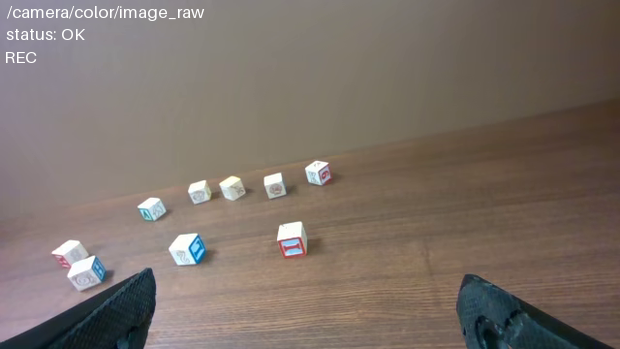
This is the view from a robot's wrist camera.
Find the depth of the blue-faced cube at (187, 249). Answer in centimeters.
around 40.7 cm

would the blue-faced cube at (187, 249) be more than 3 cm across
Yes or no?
yes

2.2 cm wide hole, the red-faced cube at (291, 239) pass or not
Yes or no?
no

